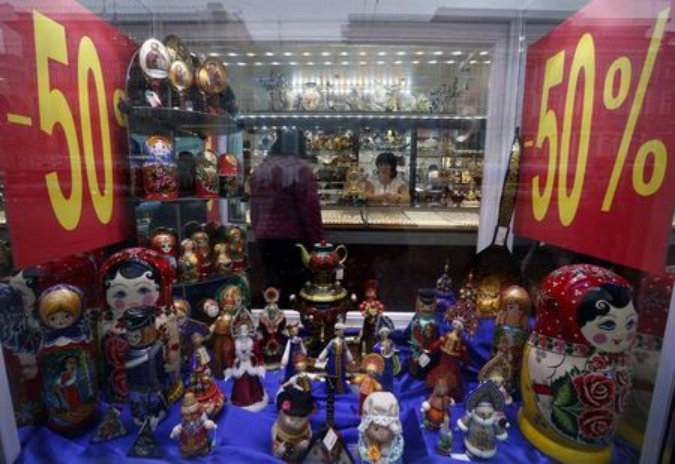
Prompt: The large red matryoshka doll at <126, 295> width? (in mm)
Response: 137

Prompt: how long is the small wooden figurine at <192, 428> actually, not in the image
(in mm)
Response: 110

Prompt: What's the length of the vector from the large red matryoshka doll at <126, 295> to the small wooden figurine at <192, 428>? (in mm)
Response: 277

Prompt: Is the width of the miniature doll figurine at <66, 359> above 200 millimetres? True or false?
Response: false

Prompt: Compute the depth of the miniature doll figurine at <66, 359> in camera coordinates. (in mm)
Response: 838

